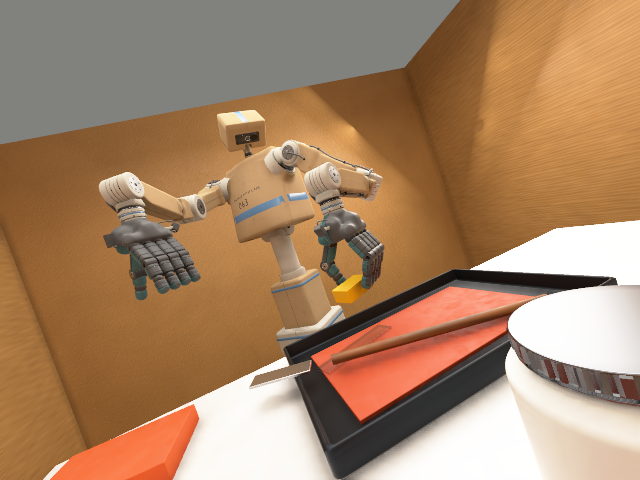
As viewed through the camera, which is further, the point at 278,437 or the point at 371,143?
the point at 371,143

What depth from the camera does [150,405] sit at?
6.319ft

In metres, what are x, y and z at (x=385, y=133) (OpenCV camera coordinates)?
(0.626, -1.019, 2.578)

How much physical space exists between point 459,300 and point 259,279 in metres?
1.689

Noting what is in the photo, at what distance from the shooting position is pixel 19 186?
5.941 ft

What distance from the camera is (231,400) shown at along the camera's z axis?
0.680 m

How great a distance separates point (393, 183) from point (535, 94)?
1.149 metres

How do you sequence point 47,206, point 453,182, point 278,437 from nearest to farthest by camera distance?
1. point 278,437
2. point 47,206
3. point 453,182

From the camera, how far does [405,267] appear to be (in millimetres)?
2540

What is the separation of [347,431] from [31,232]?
2442 mm

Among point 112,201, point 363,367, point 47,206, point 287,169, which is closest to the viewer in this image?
point 363,367

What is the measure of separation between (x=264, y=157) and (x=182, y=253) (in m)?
0.626

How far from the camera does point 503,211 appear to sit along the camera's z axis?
2.226m

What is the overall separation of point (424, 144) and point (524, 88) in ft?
3.113

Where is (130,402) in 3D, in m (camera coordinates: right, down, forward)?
(-1.333, 1.143, 1.896)

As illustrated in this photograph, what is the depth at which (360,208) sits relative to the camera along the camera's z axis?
2458 mm

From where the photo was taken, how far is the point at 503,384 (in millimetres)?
428

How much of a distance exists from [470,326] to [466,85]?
227.7cm

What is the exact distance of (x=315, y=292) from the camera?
1251mm

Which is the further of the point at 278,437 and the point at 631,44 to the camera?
the point at 631,44

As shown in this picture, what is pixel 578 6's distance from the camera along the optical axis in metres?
1.441

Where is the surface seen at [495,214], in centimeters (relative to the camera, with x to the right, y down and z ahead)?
(149.9, -21.8, 230.3)
